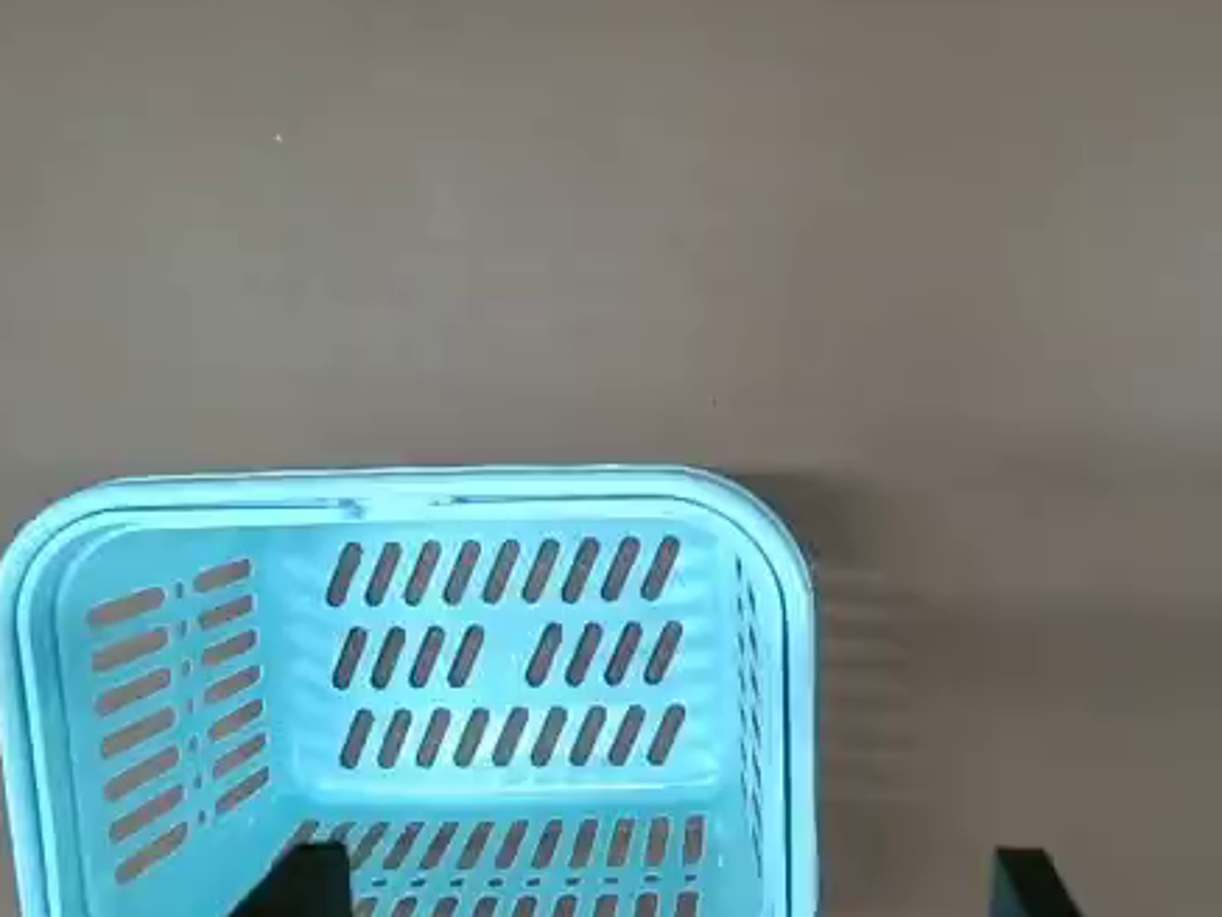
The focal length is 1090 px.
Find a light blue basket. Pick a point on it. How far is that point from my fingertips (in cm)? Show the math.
Where the fingertips would meet: at (677, 865), depth ≈ 15.6 cm
Light blue basket: at (527, 686), depth ≈ 60.5 cm
Ahead = object depth - fingertip depth = 60.5 - 15.6 = 44.9 cm
Right of the fingertips ≈ -10.7 cm
Down from the fingertips ≈ 4.6 cm
Total distance = sqrt(ahead^2 + right^2 + down^2) = sqrt(44.9^2 + (-10.7)^2 + 4.6^2) = 46.4 cm
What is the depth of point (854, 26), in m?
0.555
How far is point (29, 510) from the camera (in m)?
0.599
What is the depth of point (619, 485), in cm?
41.1
